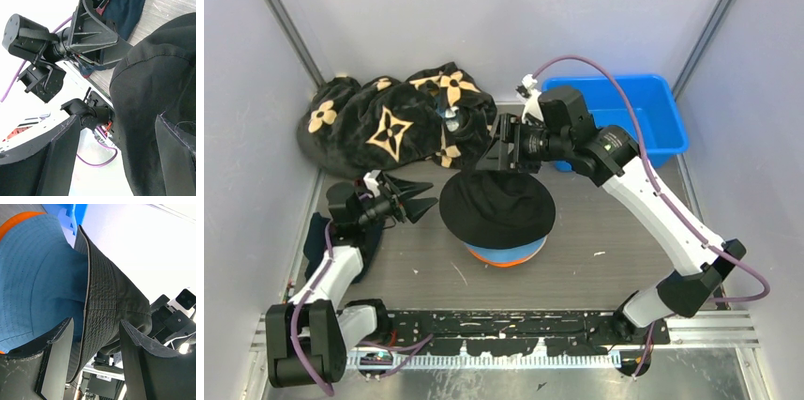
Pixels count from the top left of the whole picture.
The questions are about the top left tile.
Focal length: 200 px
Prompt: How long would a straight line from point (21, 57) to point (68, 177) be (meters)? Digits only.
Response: 0.297

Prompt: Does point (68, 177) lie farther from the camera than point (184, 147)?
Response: yes

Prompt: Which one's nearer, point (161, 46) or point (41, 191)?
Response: point (41, 191)

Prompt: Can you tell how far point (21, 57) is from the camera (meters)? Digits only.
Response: 0.367

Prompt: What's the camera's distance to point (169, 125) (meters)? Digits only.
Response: 0.115

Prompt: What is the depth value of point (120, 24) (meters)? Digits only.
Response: 0.550

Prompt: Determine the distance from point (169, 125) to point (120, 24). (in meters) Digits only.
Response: 0.489

